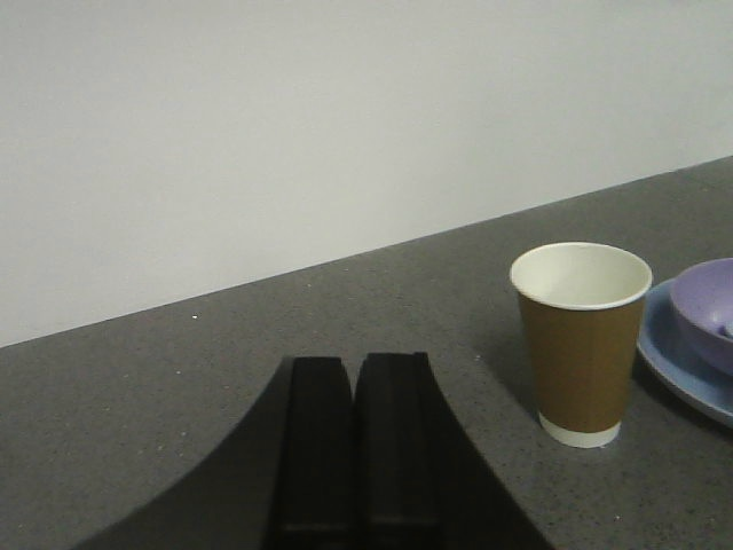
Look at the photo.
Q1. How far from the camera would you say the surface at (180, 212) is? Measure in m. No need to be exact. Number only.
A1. 0.69

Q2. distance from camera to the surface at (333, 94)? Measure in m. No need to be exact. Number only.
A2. 0.68

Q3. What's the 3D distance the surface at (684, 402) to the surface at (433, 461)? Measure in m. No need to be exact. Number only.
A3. 0.44

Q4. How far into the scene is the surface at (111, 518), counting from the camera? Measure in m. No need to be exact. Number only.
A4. 0.42

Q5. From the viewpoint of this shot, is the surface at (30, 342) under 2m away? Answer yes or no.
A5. Yes.

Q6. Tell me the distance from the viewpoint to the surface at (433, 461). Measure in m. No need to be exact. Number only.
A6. 0.08

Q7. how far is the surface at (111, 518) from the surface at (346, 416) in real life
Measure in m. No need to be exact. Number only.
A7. 0.41

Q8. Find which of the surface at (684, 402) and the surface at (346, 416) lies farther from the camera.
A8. surface at (684, 402)

